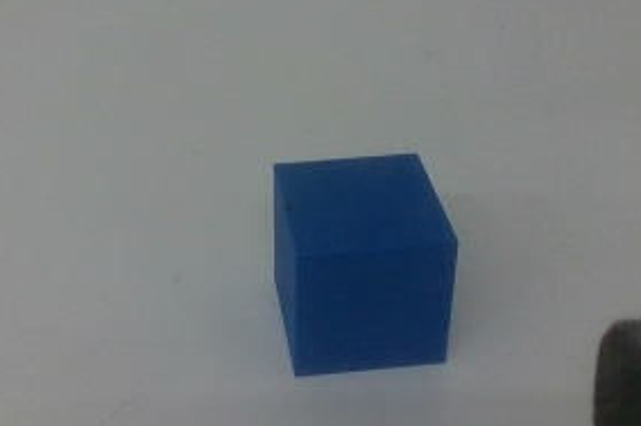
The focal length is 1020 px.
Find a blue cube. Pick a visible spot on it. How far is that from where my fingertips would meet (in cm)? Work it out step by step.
Where the fingertips would meet: pixel (291, 415), depth ~ 11.9 cm
Blue cube: pixel (365, 245), depth ~ 30.7 cm
Ahead = object depth - fingertip depth = 30.7 - 11.9 = 18.8 cm
Right of the fingertips ~ 2.9 cm
Down from the fingertips ~ -0.2 cm
Straight-line distance = sqrt(ahead**2 + right**2 + down**2) = sqrt(18.8**2 + 2.9**2 + (-0.2)**2) = 19.0 cm
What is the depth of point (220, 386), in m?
0.334
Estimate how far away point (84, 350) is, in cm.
35.0
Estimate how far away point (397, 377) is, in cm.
33.6
